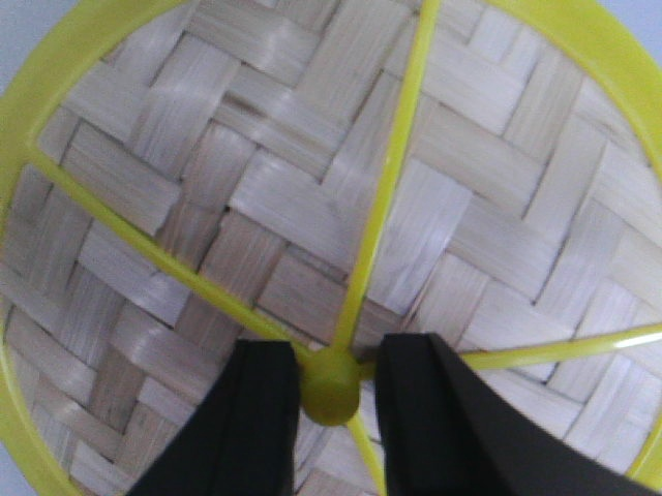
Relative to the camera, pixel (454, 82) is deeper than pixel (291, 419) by 1.3 in.
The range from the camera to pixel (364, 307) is 4.9 in.
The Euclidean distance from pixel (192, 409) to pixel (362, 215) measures 2.8 in.
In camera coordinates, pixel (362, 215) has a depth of 4.9 in.
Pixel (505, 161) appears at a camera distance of 5.0 in.
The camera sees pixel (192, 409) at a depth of 5.4 in.
